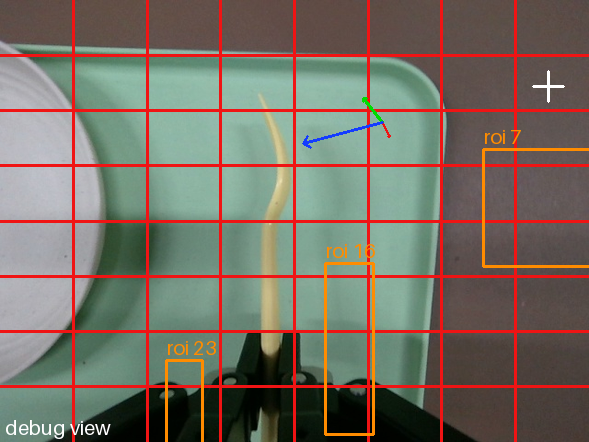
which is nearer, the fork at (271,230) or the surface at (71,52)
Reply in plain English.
The closer one is the fork at (271,230).
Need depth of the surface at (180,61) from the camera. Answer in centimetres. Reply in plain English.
The camera is 19.1 centimetres from the surface at (180,61).
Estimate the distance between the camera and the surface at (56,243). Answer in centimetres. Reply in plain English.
19.8 centimetres or so.
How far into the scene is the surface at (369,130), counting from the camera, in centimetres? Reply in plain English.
Its depth is about 18.7 centimetres.
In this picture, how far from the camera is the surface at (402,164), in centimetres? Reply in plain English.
I'd estimate 18.5 centimetres.
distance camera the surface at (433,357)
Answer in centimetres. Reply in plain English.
About 18.7 centimetres.
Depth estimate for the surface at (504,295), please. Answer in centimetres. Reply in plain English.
About 18.3 centimetres from the camera.
